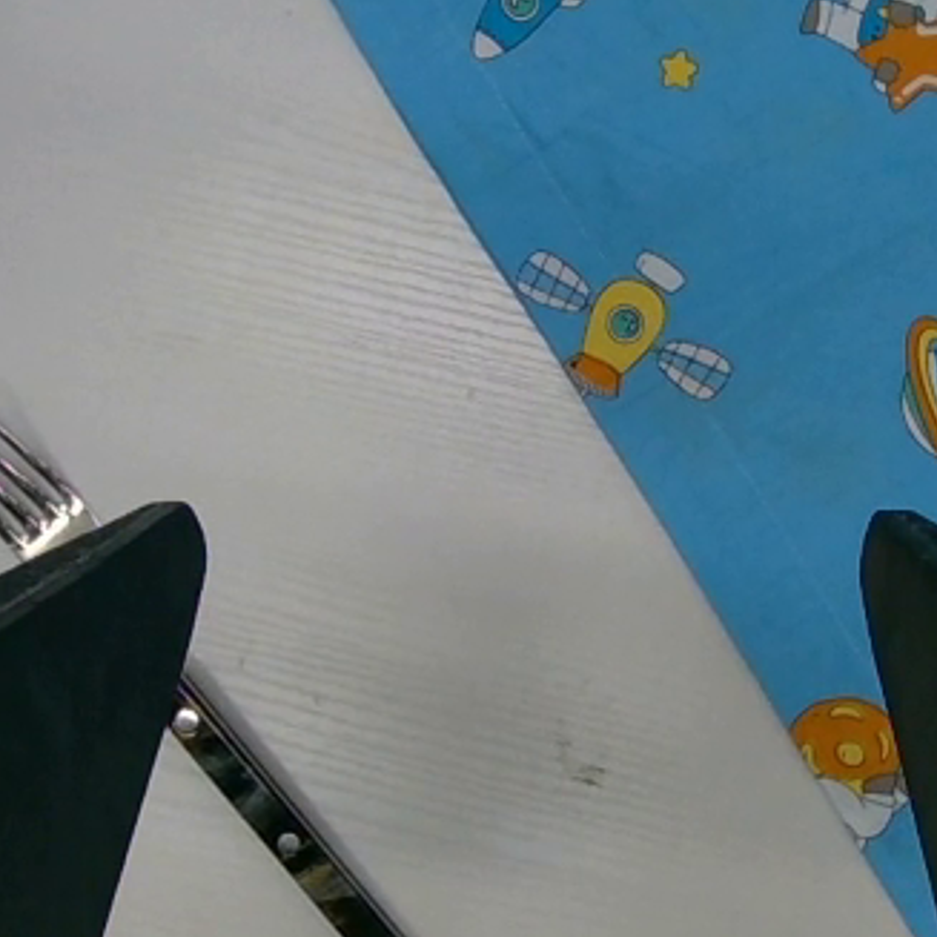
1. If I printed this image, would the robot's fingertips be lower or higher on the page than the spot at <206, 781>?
Higher.
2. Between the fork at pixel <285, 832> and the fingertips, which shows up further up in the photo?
The fingertips.
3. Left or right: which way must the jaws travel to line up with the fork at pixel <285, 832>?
Left.
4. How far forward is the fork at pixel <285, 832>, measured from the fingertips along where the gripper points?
2.5 cm.
